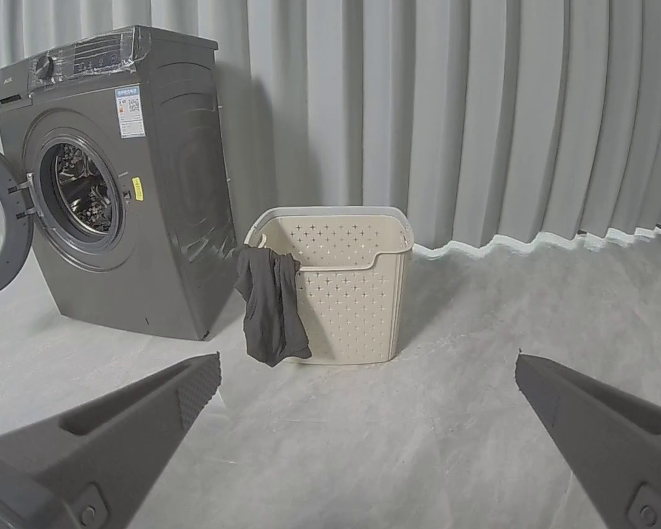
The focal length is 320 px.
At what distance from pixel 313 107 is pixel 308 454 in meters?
1.089

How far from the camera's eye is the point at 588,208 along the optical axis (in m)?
1.199

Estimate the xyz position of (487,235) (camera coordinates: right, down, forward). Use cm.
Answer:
(68.1, -11.0, 128.6)

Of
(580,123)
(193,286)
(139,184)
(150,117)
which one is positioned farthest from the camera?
(580,123)

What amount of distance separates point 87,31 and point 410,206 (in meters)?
1.544

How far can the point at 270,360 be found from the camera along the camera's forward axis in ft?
2.462

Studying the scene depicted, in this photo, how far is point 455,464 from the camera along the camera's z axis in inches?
23.77

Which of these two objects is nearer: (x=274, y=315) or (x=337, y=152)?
(x=274, y=315)

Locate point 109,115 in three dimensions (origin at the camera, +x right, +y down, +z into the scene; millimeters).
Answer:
(-515, -311, 596)

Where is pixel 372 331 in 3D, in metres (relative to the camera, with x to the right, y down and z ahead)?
(0.102, 0.166, 0.791)

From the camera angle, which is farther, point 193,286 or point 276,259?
point 193,286

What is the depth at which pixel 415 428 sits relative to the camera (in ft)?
2.265

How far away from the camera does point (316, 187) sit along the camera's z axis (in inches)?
49.84

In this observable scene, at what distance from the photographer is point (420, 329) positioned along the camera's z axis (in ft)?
3.152

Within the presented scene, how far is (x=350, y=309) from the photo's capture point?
758mm

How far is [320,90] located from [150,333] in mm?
1007

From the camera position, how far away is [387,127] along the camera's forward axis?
41.98 inches

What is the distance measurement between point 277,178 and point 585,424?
119.4 centimetres

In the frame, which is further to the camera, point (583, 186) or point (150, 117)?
point (583, 186)

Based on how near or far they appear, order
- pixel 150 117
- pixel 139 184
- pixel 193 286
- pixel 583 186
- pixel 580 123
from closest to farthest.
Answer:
pixel 150 117
pixel 139 184
pixel 193 286
pixel 580 123
pixel 583 186

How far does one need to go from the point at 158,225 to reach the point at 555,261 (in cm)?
145.8

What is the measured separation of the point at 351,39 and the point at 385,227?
0.664 m

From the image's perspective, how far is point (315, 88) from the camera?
1058 mm
